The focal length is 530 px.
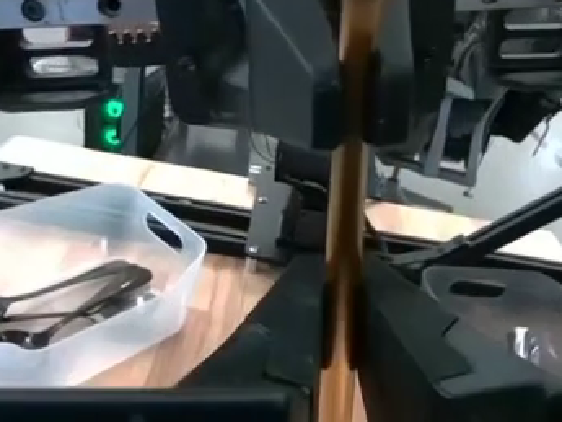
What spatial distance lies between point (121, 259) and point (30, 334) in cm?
11.8

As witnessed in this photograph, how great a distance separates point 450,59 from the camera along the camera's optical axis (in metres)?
0.137

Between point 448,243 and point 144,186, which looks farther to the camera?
point 144,186

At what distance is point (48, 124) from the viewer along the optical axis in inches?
108.24

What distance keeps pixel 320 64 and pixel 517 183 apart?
3.132m

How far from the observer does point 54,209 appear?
485mm

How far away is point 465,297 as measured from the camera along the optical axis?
500mm

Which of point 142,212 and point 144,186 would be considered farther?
point 144,186

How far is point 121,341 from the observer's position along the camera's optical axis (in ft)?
1.361

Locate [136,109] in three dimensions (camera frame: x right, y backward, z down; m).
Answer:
(-0.479, -1.739, -0.336)

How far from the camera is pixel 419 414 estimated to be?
63mm

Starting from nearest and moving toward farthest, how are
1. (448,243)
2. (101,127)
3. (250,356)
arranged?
(250,356)
(448,243)
(101,127)

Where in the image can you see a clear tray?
[170, 243]

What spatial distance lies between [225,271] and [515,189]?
8.735 feet

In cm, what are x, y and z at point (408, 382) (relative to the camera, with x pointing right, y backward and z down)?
(1.6, -6.6, 2.1)

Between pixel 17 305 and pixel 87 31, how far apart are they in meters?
0.361

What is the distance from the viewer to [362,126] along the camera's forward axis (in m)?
0.084

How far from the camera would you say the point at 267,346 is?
67mm
